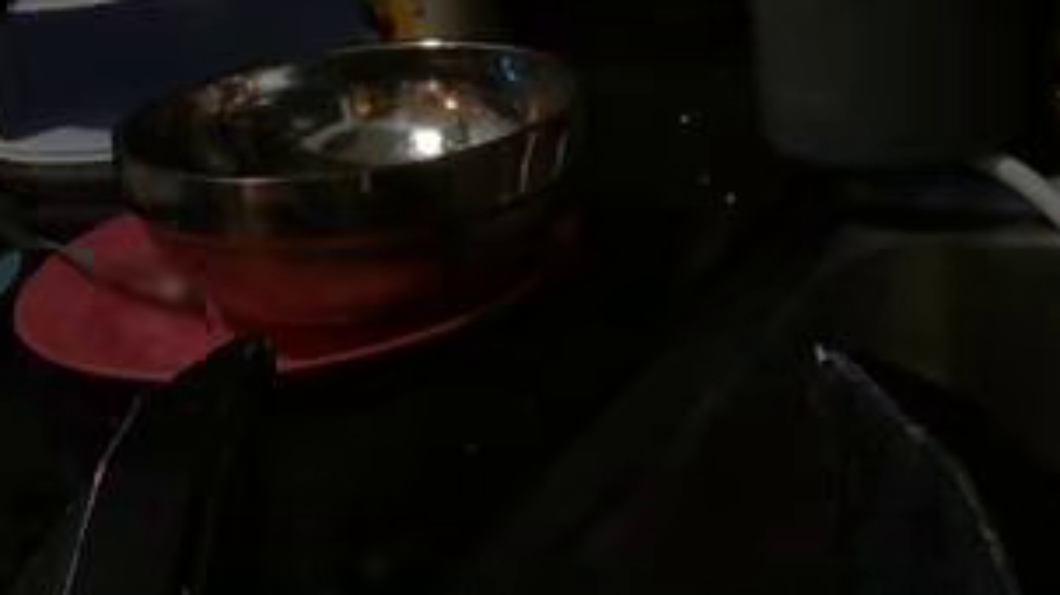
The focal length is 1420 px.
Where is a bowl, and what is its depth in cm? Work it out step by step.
Position in the image: (365, 183)
Endpoints: (133, 208), (571, 164)
Size in the image = sqrt((571 - 133)^2 + (208 - 164)^2) = 440 px
Actual size: about 14.7 cm
Distance = focal length * actual size / size in the image = 1420 * 14.7 / 440 = 47.4 cm
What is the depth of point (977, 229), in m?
0.596
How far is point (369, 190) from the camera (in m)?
0.438
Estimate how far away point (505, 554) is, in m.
0.396
